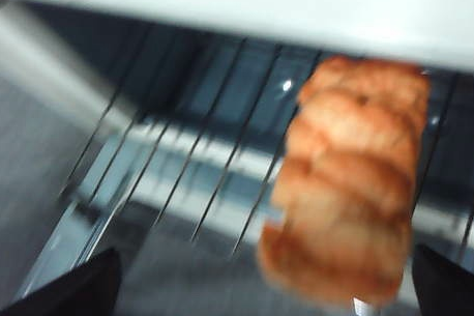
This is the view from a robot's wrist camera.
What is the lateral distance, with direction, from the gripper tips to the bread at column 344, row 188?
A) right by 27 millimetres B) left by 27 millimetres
A
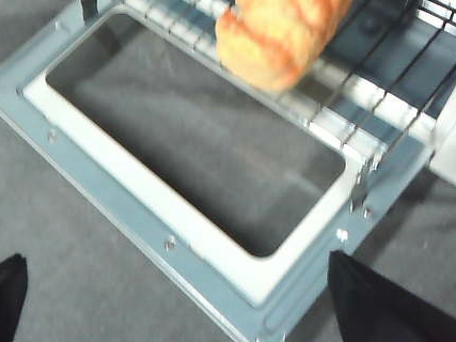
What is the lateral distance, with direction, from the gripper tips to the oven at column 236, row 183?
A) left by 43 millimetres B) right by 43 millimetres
B
